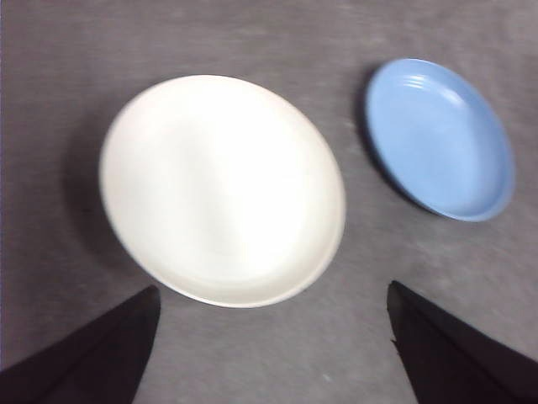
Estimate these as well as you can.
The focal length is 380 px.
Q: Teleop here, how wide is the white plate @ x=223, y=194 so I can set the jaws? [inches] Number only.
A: 8.2
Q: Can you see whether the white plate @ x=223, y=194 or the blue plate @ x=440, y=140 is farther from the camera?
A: blue plate
